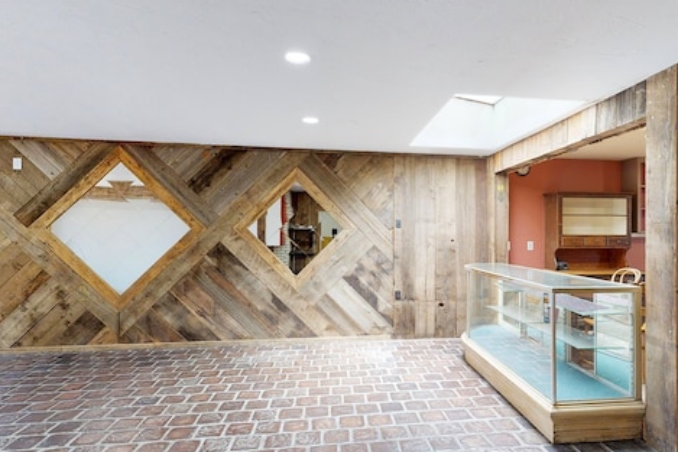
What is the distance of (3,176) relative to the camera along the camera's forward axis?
4316 millimetres

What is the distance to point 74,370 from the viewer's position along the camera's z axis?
3.73 m

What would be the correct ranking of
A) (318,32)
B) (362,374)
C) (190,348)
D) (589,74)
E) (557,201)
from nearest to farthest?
1. (318,32)
2. (589,74)
3. (362,374)
4. (190,348)
5. (557,201)

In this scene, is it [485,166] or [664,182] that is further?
[485,166]

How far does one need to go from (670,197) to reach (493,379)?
1.87 m

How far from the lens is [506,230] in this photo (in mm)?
4614

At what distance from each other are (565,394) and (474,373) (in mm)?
1103

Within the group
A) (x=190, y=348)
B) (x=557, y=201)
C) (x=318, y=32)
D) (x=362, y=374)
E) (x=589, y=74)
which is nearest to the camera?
(x=318, y=32)

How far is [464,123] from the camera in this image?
4196 millimetres

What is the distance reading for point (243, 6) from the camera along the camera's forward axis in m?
1.71

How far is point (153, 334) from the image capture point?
4433mm

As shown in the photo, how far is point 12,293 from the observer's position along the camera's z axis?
430 centimetres

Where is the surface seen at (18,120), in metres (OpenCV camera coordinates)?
(-2.95, -0.97, 3.62)

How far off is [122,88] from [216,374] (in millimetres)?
2537

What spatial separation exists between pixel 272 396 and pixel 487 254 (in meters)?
3.13

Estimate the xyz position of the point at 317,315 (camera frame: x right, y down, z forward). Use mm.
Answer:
(-249, 1095, 4553)

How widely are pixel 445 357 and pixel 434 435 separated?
161 cm

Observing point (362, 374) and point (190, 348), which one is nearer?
point (362, 374)

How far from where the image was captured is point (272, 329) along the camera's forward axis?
14.8ft

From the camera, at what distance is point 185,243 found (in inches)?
176

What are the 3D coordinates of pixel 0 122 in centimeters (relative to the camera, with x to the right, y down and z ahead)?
(-315, -97, 368)

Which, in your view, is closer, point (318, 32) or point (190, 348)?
point (318, 32)

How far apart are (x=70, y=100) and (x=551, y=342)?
399cm
